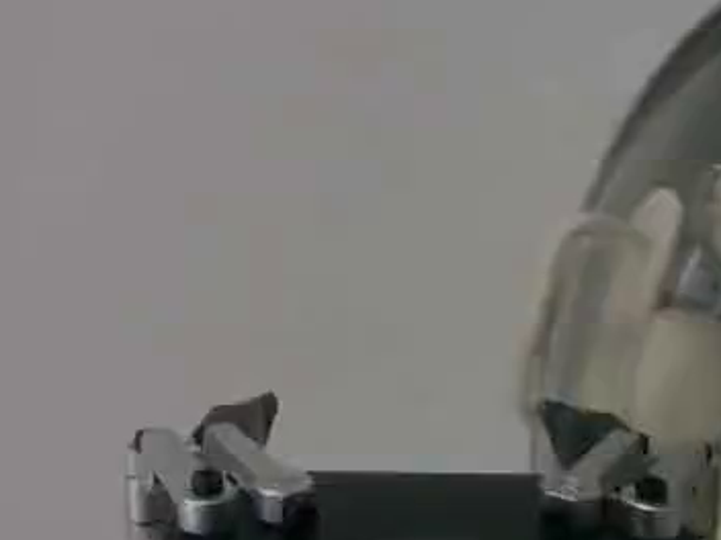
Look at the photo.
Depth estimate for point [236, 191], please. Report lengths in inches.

approximately 22.0 inches

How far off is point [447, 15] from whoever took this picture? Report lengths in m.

approximately 0.561 meters

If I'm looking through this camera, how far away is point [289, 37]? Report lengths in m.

approximately 0.554 meters

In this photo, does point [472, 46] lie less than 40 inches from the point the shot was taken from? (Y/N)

Y

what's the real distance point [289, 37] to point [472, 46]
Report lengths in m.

approximately 0.154 meters

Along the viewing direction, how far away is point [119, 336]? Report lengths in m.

approximately 0.563 meters

